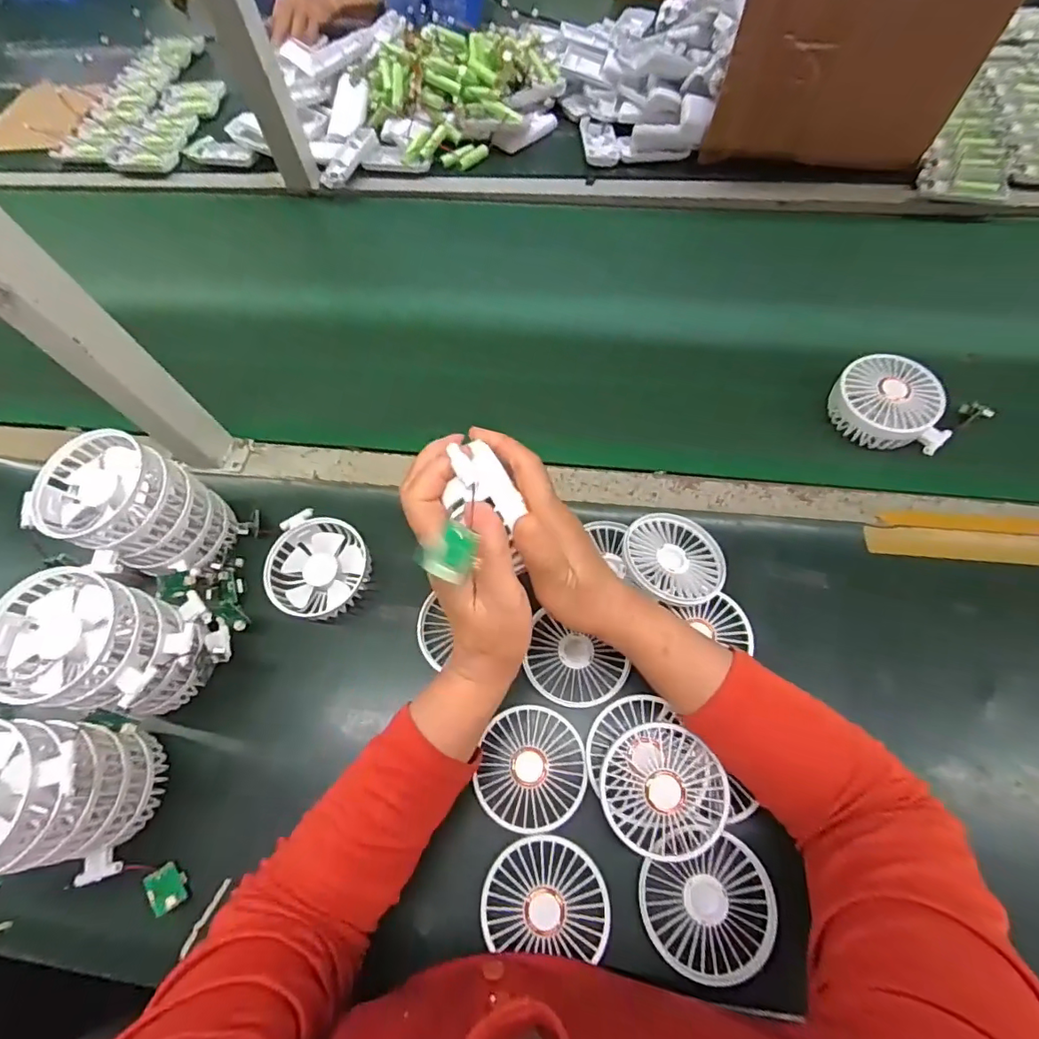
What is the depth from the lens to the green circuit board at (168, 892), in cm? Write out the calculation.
Opposite edges: (147, 901), (187, 877)
Physical size across the line of sight: about 3.5 cm
Size in pixels = sqrt((187 - 147)^2 + (901 - 877)^2) = 47 px
Focal length: about 530 px
Depth = focal length * physical size / size in pixels = 530 * 3.5 / 47 = 39.5 cm
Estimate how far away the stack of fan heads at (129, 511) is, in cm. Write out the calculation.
Opposite edges: (40, 469), (234, 541)
Physical size across the line of sight: about 17.7 cm
Size in pixels = sqrt((234 - 40)^2 + (541 - 469)^2) = 207 px
Depth = focal length * physical size / size in pixels = 530 * 17.7 / 207 = 45.3 cm
